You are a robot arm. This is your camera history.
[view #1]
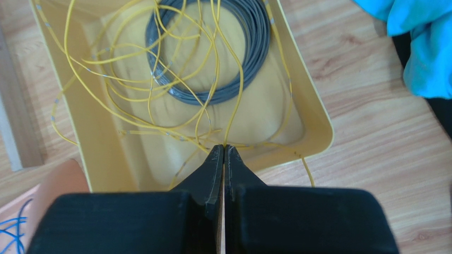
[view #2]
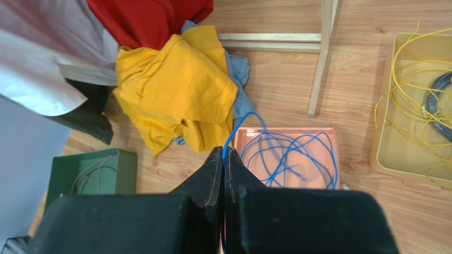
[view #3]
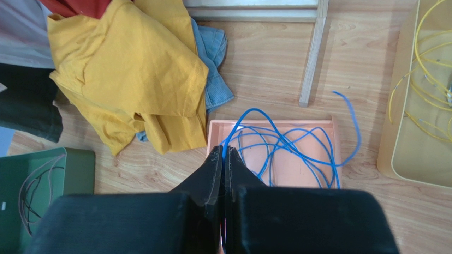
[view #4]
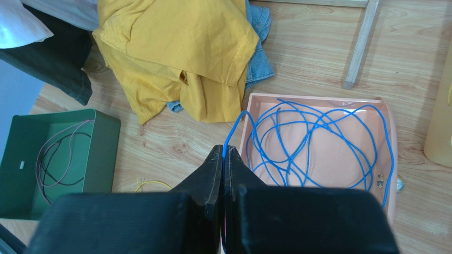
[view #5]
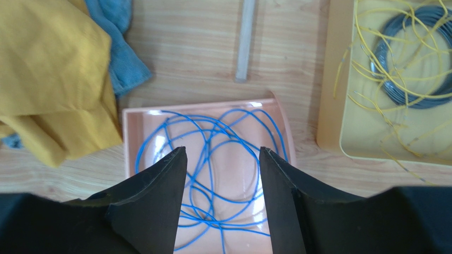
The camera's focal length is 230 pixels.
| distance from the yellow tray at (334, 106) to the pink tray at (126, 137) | 21.9 cm |
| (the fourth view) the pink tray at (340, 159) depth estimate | 29.3 cm |
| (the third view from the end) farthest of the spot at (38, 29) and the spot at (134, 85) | the spot at (38, 29) |
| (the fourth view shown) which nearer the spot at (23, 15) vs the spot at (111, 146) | the spot at (23, 15) |
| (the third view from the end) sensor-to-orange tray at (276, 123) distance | 30.2 cm |
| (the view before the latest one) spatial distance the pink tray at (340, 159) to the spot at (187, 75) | 22.1 cm |
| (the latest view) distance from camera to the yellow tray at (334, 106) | 23.4 cm |
